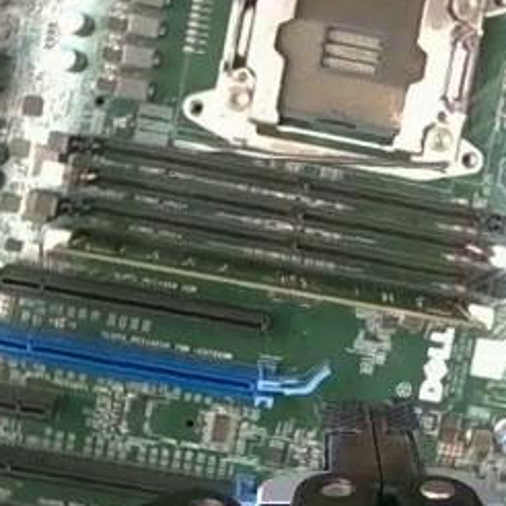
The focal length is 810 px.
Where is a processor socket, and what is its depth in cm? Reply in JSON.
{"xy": [352, 42], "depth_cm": 27.4}
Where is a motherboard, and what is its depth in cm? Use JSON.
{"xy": [274, 120], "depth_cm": 26.9}
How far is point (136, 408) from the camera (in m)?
0.28
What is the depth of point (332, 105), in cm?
27.3
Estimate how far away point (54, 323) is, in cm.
27.4
